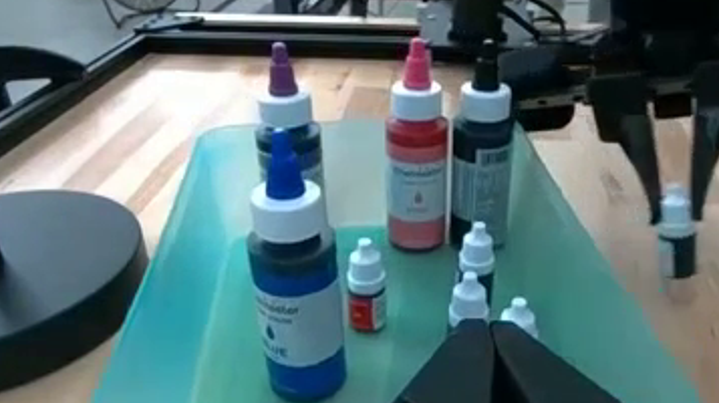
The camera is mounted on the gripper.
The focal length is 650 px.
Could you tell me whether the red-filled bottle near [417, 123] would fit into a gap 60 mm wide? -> yes
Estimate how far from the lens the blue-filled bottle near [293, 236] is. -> Approximately 247 mm.
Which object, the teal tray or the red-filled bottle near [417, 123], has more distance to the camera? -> the red-filled bottle
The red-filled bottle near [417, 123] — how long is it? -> 120 mm or so.
